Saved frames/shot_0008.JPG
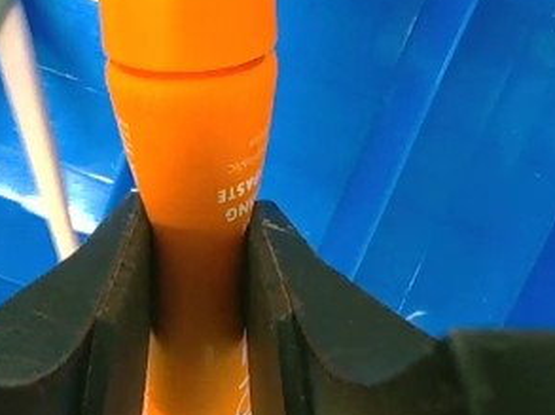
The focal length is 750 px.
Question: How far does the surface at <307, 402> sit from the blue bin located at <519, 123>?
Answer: approx. 245 mm

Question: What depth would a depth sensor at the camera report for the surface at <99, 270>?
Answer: approx. 102 mm

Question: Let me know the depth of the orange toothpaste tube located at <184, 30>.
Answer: approx. 105 mm

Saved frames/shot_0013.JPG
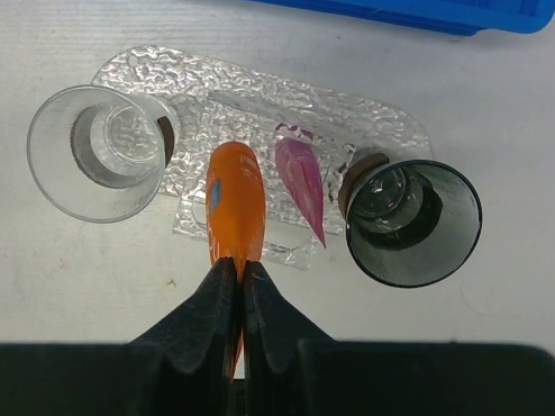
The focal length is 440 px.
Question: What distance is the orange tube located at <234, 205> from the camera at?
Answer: approx. 179 mm

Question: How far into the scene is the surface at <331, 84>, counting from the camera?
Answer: approx. 358 mm

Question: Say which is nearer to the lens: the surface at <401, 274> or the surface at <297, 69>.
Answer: the surface at <401, 274>

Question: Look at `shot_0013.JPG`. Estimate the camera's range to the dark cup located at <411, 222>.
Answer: approx. 346 mm

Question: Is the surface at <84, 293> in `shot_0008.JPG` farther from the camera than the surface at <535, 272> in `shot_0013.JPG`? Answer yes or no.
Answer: no

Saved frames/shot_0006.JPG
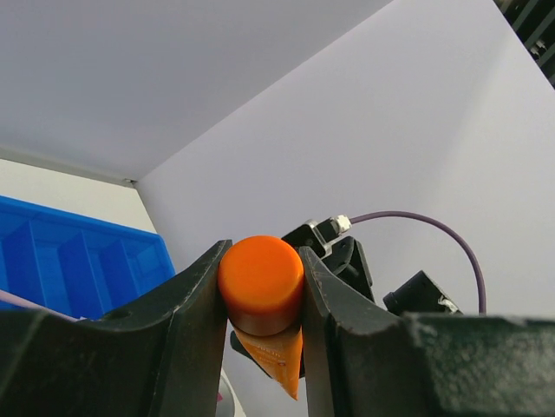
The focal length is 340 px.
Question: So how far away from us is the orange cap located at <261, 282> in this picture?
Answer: approx. 111 mm

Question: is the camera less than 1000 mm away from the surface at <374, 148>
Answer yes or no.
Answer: yes

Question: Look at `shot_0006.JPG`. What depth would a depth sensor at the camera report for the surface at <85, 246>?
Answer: approx. 523 mm

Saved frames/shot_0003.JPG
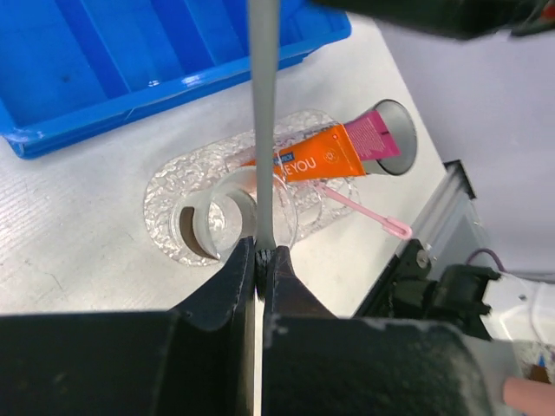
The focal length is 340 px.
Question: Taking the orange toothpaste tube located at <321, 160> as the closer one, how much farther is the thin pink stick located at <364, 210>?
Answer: approx. 71 mm

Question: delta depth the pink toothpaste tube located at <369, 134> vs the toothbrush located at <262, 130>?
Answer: approx. 169 mm

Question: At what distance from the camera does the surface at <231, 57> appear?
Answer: approx. 381 mm

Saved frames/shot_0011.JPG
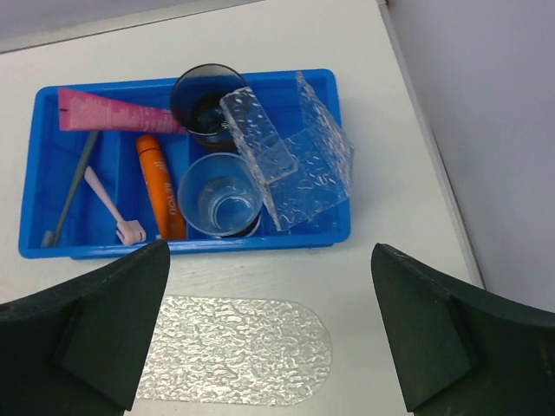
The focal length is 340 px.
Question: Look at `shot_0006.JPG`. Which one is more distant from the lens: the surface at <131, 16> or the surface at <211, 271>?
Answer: the surface at <131, 16>

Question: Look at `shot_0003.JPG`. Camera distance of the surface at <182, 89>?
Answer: approx. 261 mm

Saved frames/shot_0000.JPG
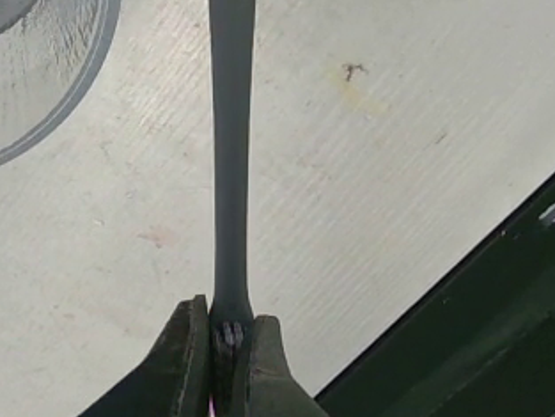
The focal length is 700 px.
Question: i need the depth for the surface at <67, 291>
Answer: approx. 290 mm

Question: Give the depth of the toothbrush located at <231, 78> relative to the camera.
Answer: approx. 129 mm

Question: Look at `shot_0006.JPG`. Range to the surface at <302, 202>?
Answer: approx. 798 mm

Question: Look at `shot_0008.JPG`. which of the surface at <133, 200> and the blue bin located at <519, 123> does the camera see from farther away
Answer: the blue bin located at <519, 123>

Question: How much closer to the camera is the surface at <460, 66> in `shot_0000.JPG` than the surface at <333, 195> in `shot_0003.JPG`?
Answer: 84 mm

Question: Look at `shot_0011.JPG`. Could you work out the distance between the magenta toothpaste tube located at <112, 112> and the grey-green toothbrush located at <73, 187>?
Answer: approx. 111 mm

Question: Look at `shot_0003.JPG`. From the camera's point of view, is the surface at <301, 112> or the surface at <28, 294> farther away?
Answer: the surface at <301, 112>

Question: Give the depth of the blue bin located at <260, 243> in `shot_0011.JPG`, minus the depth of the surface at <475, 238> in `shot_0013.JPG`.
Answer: 69 mm

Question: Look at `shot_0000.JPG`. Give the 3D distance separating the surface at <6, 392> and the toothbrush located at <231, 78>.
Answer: approx. 246 mm

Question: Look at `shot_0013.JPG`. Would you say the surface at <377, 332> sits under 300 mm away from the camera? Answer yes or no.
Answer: no

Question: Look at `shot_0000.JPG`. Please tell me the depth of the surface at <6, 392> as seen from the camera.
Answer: approx. 315 mm

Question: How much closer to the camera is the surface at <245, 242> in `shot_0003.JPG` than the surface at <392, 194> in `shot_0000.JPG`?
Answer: 153 mm

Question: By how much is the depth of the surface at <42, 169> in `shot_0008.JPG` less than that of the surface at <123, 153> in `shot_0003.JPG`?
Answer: 71 mm

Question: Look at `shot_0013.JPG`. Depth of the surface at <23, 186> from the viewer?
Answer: approx. 371 mm

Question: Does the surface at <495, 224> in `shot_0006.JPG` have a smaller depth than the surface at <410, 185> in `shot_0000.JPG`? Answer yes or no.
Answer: no

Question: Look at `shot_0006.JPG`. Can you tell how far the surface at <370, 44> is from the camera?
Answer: approx. 790 mm

